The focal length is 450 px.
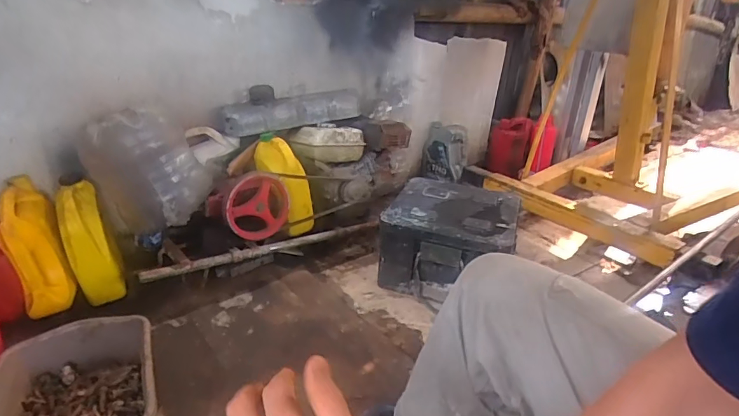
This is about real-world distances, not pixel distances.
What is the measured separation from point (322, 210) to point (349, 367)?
1.793ft

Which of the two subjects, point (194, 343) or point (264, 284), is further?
point (264, 284)

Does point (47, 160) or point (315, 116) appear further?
point (315, 116)

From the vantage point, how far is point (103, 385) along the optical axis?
2.892 ft

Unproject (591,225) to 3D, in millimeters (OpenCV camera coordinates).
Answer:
(713, 56, 1432)

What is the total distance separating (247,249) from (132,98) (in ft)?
1.77

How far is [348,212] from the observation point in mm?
1467

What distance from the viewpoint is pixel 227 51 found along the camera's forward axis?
131.0 cm

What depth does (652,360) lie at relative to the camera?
0.31 meters

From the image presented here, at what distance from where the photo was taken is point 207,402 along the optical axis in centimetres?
94.6

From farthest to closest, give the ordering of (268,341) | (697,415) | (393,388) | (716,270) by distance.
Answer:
(716,270)
(268,341)
(393,388)
(697,415)

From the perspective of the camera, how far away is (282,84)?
1463 mm

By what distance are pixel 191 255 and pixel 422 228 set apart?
65.7cm

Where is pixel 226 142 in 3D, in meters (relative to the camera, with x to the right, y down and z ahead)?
(-0.441, -0.203, 1.373)

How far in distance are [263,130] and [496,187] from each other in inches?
35.03

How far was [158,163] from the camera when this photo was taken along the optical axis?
43.67 inches

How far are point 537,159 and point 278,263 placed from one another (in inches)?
57.68

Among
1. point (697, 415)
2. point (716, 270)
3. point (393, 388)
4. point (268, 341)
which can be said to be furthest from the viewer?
point (716, 270)

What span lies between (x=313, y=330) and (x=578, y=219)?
932 mm

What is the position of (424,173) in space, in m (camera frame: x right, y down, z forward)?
(0.249, -0.154, 2.018)

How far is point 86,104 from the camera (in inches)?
47.38

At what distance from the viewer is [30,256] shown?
1.03 m

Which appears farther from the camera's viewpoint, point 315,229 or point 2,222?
point 315,229
